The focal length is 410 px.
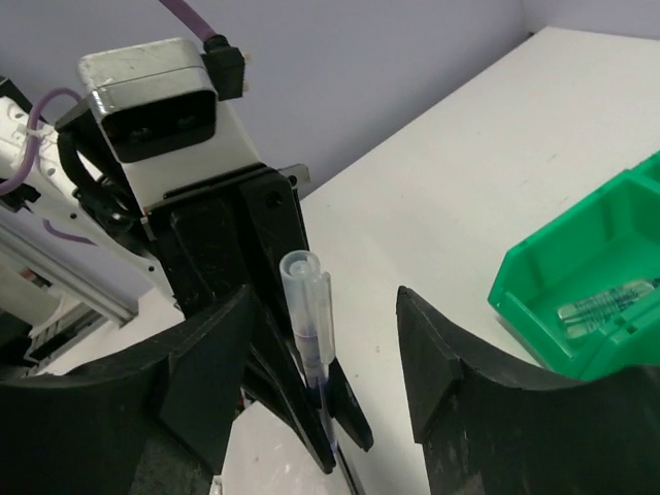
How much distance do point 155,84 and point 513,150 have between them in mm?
577

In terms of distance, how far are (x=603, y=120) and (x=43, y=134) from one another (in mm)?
665

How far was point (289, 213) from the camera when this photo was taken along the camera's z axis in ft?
0.592

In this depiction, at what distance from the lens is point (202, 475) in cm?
9.6

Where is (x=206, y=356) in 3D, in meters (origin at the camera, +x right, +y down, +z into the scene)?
(-0.032, 0.027, 0.097)

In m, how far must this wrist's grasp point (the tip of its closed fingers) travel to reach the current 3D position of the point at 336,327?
0.405

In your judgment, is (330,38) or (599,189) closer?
(599,189)

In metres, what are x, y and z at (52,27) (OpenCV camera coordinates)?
(-0.399, -0.302, 0.557)

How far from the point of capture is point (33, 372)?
0.848 m

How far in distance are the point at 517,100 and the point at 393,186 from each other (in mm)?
255

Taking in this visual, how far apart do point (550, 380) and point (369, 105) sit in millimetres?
788

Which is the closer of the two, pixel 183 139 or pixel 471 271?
pixel 183 139

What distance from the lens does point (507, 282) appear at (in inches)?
16.06

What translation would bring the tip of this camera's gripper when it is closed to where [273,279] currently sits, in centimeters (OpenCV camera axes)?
(-2.3, -0.4, 2.9)

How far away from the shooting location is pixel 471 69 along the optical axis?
0.843 m

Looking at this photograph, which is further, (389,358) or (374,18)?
(374,18)

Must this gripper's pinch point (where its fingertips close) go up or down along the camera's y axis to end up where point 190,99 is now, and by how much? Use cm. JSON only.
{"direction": "up", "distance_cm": 7.2}

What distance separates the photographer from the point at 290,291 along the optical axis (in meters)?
0.116

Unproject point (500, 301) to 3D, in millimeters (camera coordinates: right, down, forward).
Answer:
(166, 59, 414)

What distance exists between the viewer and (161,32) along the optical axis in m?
0.603

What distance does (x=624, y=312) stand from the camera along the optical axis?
1.018ft

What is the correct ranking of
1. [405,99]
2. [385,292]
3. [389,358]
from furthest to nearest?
1. [405,99]
2. [385,292]
3. [389,358]

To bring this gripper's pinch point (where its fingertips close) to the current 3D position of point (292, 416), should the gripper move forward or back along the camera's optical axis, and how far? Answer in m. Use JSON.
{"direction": "forward", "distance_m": 0.022}

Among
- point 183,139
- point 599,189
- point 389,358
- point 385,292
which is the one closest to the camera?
point 183,139

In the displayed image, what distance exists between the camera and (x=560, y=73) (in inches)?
26.54

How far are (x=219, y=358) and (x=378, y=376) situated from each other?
1.269 ft

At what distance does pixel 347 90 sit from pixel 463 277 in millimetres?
448
